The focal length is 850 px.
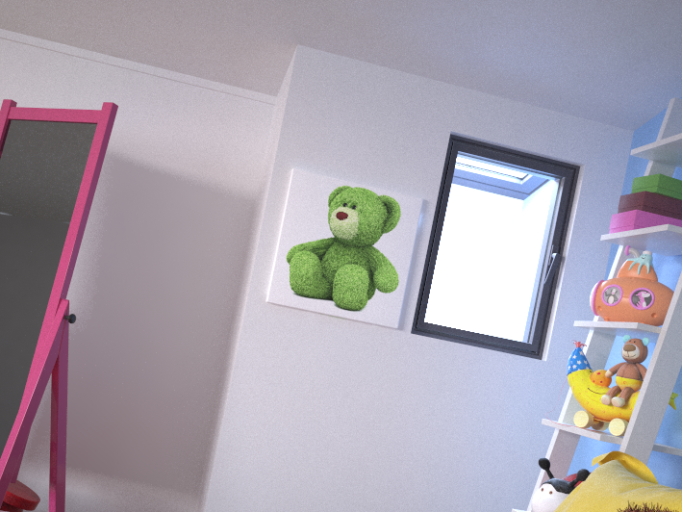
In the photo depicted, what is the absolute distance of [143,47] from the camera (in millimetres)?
2975

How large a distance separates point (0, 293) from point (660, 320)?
1.92 metres

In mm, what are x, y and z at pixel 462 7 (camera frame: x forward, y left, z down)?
(2553, -344, -708)

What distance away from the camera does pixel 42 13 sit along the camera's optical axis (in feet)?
9.38

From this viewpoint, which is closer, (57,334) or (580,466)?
(57,334)

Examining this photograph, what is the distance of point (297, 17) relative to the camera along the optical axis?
8.86 ft

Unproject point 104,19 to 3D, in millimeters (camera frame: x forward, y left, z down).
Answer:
(2844, 776, -770)

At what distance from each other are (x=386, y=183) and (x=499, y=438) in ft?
3.12

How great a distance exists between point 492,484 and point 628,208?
1024 mm

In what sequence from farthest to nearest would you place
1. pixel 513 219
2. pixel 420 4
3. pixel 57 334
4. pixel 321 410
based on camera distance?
pixel 513 219, pixel 321 410, pixel 420 4, pixel 57 334

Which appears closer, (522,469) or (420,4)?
(420,4)

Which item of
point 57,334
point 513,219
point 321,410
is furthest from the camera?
point 513,219

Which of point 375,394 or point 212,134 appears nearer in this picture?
point 375,394

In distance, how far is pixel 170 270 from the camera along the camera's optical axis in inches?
121

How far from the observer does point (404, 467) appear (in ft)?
9.28

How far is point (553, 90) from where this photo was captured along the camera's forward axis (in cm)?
290

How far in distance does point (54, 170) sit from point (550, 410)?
5.97ft

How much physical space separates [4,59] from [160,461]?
1514mm

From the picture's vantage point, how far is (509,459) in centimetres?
291

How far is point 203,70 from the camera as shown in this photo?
3068 millimetres

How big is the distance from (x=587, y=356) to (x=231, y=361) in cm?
114

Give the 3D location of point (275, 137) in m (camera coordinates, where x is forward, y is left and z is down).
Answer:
(2.92, 0.22, -0.40)

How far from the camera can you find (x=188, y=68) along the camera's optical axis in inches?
121
